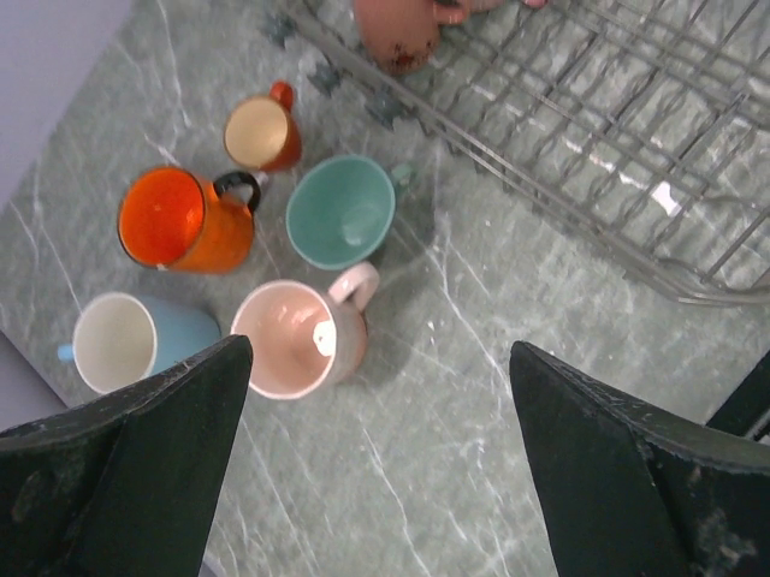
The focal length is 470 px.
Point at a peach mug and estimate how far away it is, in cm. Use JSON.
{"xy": [306, 333], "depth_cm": 43.8}
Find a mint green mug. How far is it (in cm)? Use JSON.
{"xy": [341, 210], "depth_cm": 43.0}
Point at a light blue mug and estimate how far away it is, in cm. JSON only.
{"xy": [129, 337], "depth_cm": 42.9}
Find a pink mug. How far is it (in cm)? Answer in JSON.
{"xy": [397, 29], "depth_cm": 37.5}
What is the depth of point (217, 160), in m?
0.483
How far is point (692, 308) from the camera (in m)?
0.358
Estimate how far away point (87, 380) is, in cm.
37.8
